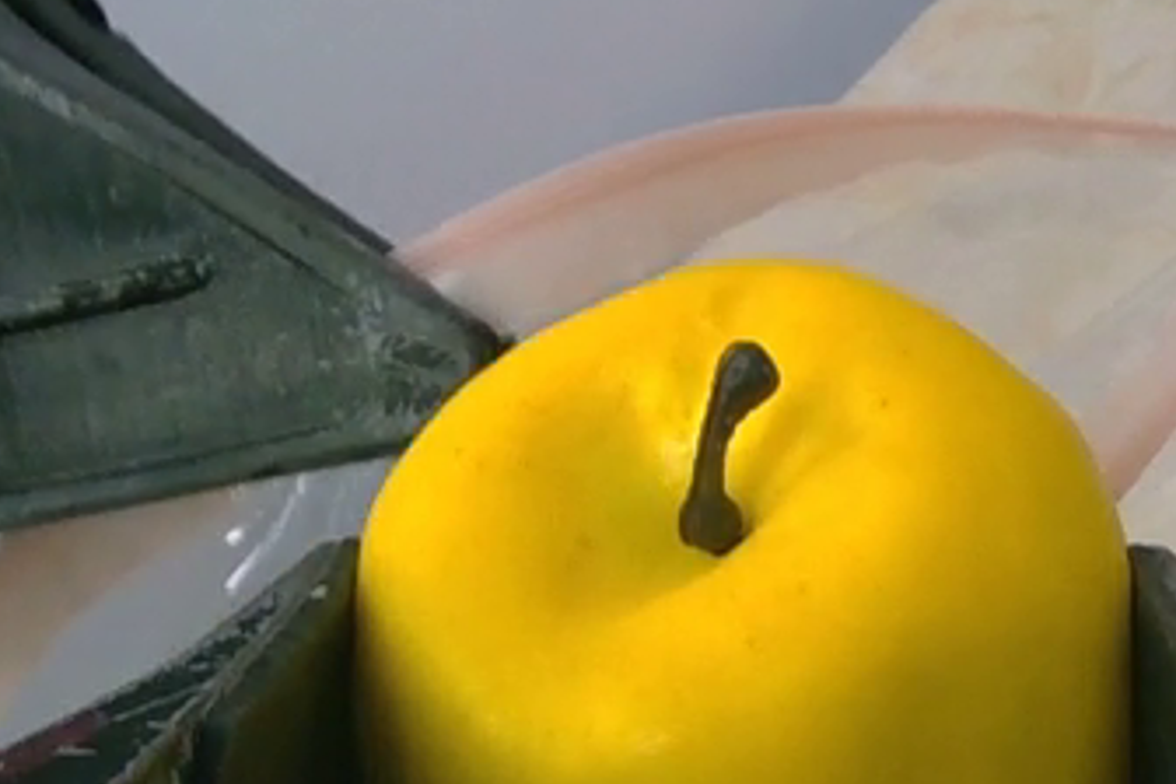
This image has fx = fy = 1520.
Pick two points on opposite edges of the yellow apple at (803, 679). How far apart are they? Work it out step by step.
Physical size ≈ 6.3 cm
Edge pixels: (358, 679), (1128, 679)
Size in pixels = 1128 - 358 = 770 px
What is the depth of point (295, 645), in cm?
11.5
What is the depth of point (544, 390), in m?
0.134
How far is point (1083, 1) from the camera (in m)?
0.703
